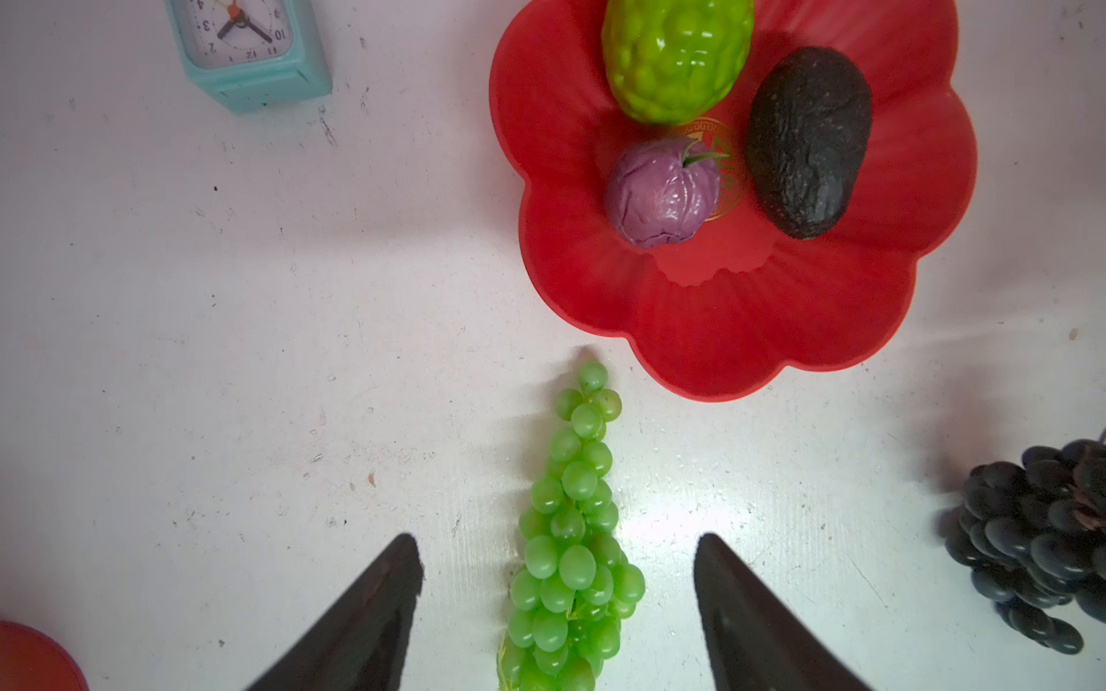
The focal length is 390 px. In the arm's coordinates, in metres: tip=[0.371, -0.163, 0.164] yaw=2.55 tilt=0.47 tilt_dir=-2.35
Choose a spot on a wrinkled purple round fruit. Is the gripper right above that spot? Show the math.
Wrinkled purple round fruit: pixel (662, 185)
Where the gripper would land: (531, 423)
Gap right in the image ≈ 0.063 m
Gap up in the image ≈ 0.120 m
Image right, in the arm's axes = (cos(yaw), sin(yaw)) = (cos(2.55), sin(2.55)) = (-0.830, 0.558)
Image up, in the arm's axes = (-sin(yaw), cos(yaw)) = (-0.558, -0.830)
Move = gap right * image right + gap up * image up = 0.063 * (-0.830, 0.558) + 0.120 * (-0.558, -0.830) = (-0.119, -0.064) m
Goal = tip + move = (0.371, -0.163) + (-0.119, -0.064) = (0.252, -0.227) m
Length of the move = sqrt((-0.119)^2 + (-0.064)^2) = 0.135 m
Lined up (within 0.02 m)? 0.135 >= 0.02, so no
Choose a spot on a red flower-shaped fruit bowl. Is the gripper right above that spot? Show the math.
Red flower-shaped fruit bowl: pixel (739, 303)
Where the gripper would land: (531, 423)
Gap right in the image ≈ 0.128 m
Gap up in the image ≈ 0.070 m
Image right, in the arm's axes = (cos(yaw), sin(yaw)) = (cos(2.55), sin(2.55)) = (-0.830, 0.558)
Image up, in the arm's axes = (-sin(yaw), cos(yaw)) = (-0.558, -0.830)
Move = gap right * image right + gap up * image up = 0.128 * (-0.830, 0.558) + 0.070 * (-0.558, -0.830) = (-0.145, 0.013) m
Goal = tip + move = (0.371, -0.163) + (-0.145, 0.013) = (0.226, -0.150) m
Length of the move = sqrt((-0.145)^2 + 0.013^2) = 0.146 m
Lined up (within 0.02 m)? 0.146 >= 0.02, so no
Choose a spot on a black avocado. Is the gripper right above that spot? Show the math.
Black avocado: pixel (812, 104)
Where the gripper would land: (531, 423)
Gap right in the image ≈ 0.140 m
Gap up in the image ≈ 0.161 m
Image right, in the arm's axes = (cos(yaw), sin(yaw)) = (cos(2.55), sin(2.55)) = (-0.830, 0.558)
Image up, in the arm's axes = (-sin(yaw), cos(yaw)) = (-0.558, -0.830)
Move = gap right * image right + gap up * image up = 0.140 * (-0.830, 0.558) + 0.161 * (-0.558, -0.830) = (-0.206, -0.056) m
Goal = tip + move = (0.371, -0.163) + (-0.206, -0.056) = (0.165, -0.219) m
Length of the move = sqrt((-0.206)^2 + (-0.056)^2) = 0.213 m
Lined up (within 0.02 m)? 0.213 >= 0.02, so no
